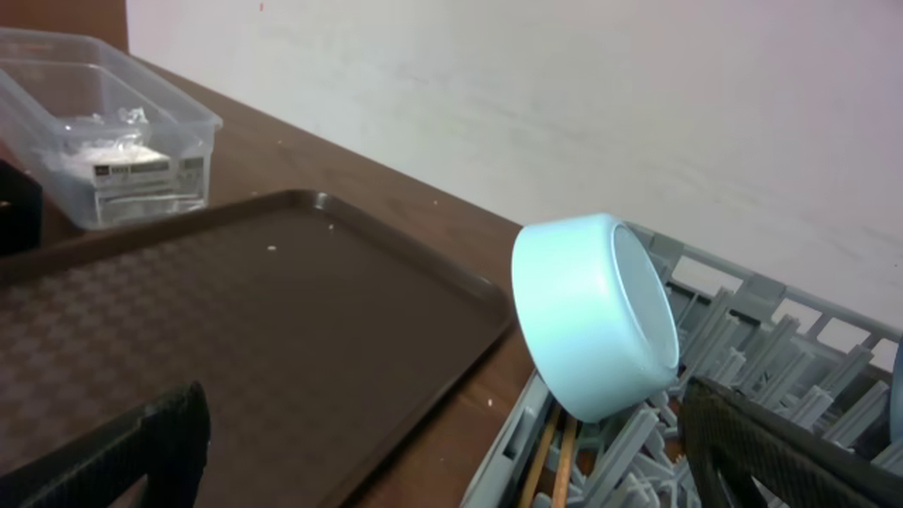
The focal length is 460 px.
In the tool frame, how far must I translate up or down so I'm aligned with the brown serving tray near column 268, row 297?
down: 12.1 cm
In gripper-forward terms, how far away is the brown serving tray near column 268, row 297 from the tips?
25.7 cm
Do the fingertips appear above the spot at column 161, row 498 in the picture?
yes
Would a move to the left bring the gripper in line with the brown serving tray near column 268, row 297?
yes
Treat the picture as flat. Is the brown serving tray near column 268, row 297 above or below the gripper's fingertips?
above
